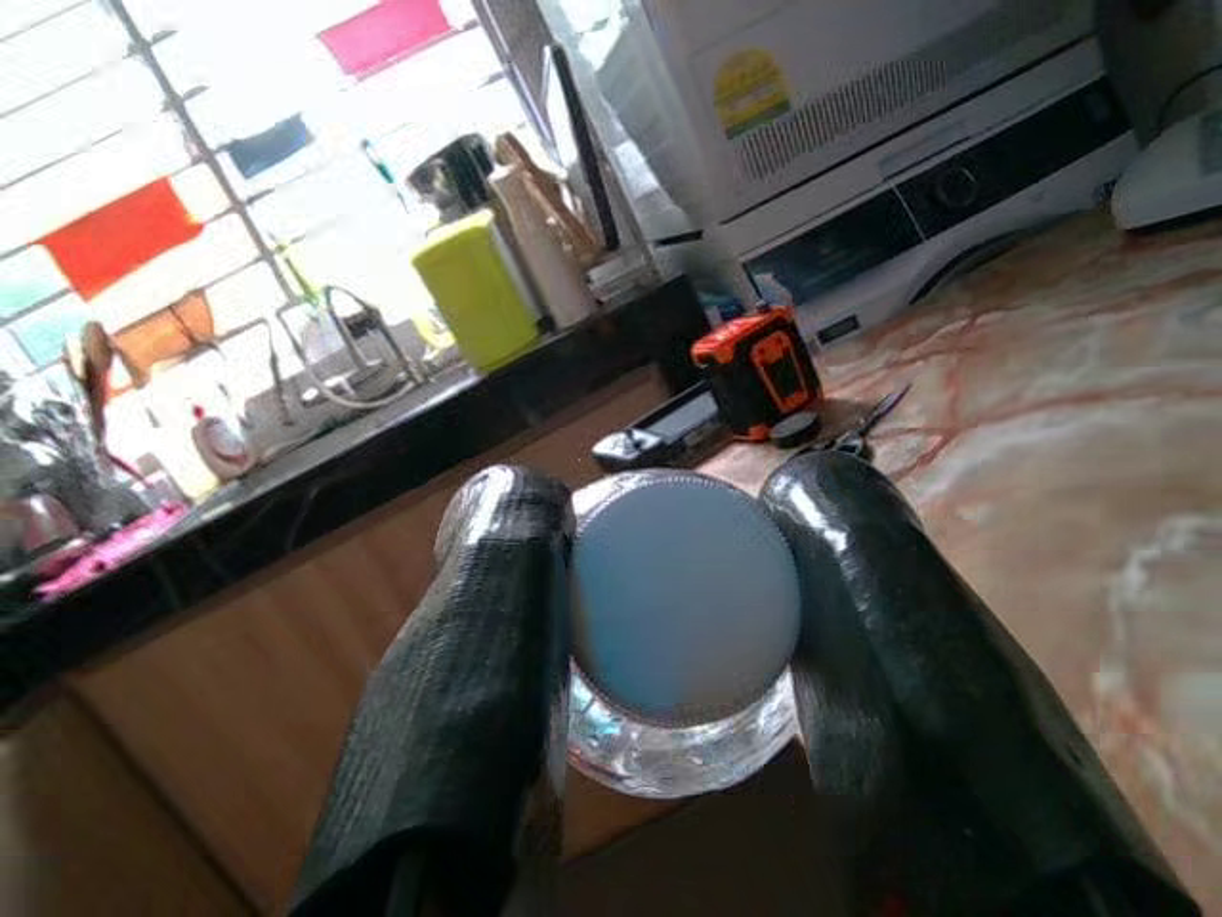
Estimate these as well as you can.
Comparing the pale blue lid with the yellow-green container, the nearer to the camera is the pale blue lid.
Measured across, the pale blue lid comes to 2.6 centimeters.
The orange tape measure sits 64.1 centimeters from the camera.
The pale blue lid and the yellow-green container sit about 109.5 centimeters from each other.
